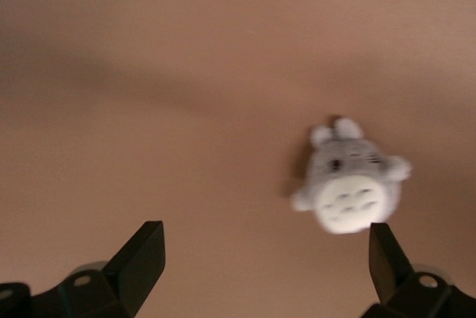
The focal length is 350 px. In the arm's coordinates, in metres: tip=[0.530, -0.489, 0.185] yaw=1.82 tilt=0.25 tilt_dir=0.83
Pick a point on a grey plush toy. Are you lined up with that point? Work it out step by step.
Grey plush toy: pixel (351, 190)
Going straight down, the gripper lands at: (250, 117)
Gap right in the image ≈ 0.084 m
Gap up in the image ≈ -0.053 m
Image right, in the arm's axes = (cos(yaw), sin(yaw)) = (cos(1.82), sin(1.82)) = (-0.247, 0.969)
Image up, in the arm's axes = (-sin(yaw), cos(yaw)) = (-0.969, -0.247)
Move = gap right × image right + gap up × image up = 0.084 × (-0.247, 0.969) + (-0.053) × (-0.969, -0.247) = (0.031, 0.094) m
New position = tip + move = (0.530, -0.489) + (0.031, 0.094) = (0.561, -0.395) m
Distance to move = √(0.031² + 0.094²) = 0.099 m
Lined up (within 0.02 m)? 0.099 ≥ 0.02, so no
